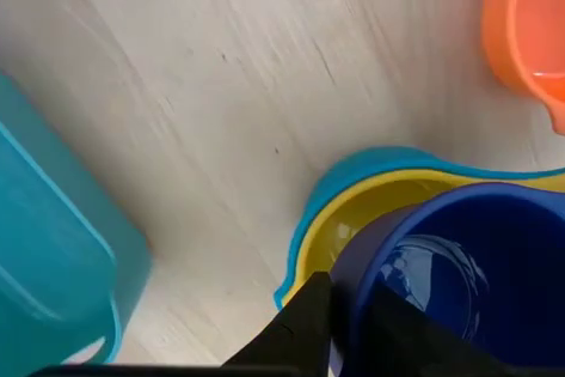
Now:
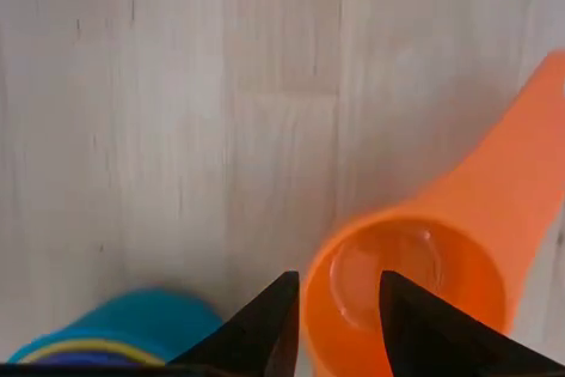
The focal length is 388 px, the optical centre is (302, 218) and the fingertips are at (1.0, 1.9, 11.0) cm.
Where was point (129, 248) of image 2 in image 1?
[300, 136]
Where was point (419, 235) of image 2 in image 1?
out of view
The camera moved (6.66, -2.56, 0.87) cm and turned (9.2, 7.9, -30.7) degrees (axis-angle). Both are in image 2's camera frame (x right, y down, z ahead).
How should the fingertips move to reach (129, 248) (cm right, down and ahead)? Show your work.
Same point in image 1: (300, 136)
Lens distortion: small
Corrected for the turn = (300, 136) rotated by (-9.2, -7.9, 30.7) degrees = (275, 193)
Shift in x = 275 - 129 = 146 px
Pixels from centre = 275 - 302 = -27 px
Depth = (focal length * move right - pixels from centre * move ahead) / shift = (388 * 6.66 - (-27) * 0.87) / 146 = (2584.08 - (-23.49)) / 146 = 2607.57 / 146 = 17.9 cm
Right of the camera = (x - centre x) * depth / focal length = (129 - 302) * 17.9 / 388 = -8.0 cm
Down from the camera = (y - centre y) * depth / focal length = (248 - 218) * 17.9 / 388 = 1.4 cm
Offset = (right, down, depth) - fingertips = (-8.0, 1.4, 17.9) - (1.0, 1.9, 11.0) = (-9.0, -0.5, 6.9) cm
Between the fingers? no
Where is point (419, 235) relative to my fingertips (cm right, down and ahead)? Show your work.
Same point in image 1: out of view, so can't triangulate
Depth by eye: about 16.2 cm
Right of the camera = (x - centre x) * depth / focal length = (419 - 302) * 16.2 / 388 = 4.9 cm
Down from the camera = (y - centre y) * depth / focal length = (235 - 218) * 16.2 / 388 = 0.7 cm
Offset = (right, down, depth) - fingertips = (4.9, 0.7, 16.2) - (1.0, 1.9, 11.0) = (3.9, -1.2, 5.2) cm
Between the fingers? no
